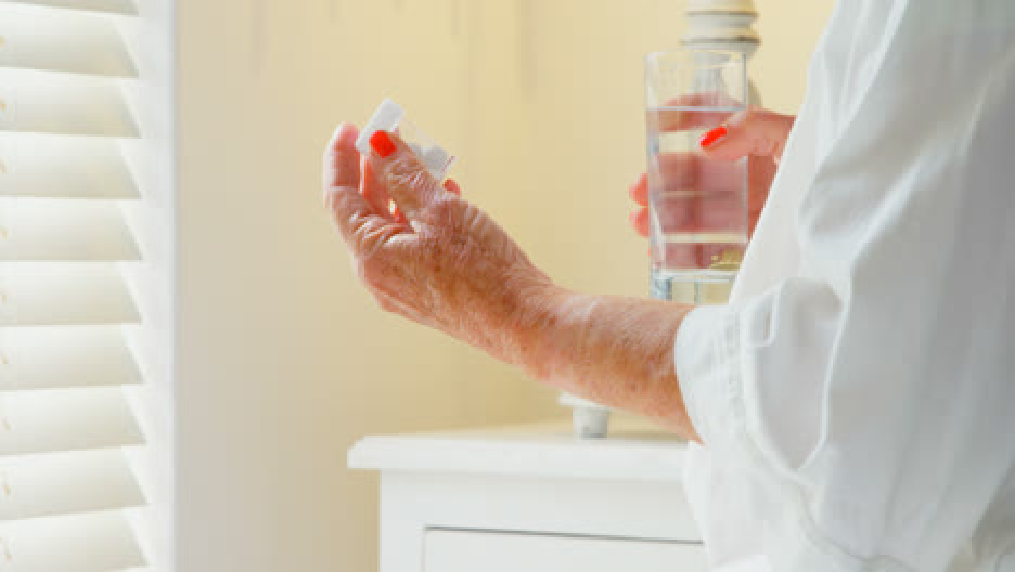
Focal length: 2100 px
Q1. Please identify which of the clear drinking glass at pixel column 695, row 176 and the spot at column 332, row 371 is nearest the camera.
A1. The clear drinking glass at pixel column 695, row 176.

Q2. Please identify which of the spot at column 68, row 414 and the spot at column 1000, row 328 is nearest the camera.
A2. The spot at column 1000, row 328.

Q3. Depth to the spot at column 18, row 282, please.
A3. 1.3 m.

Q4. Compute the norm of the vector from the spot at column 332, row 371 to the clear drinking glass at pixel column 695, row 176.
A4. 0.4 m.

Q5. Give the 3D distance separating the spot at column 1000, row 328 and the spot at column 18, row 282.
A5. 0.6 m.

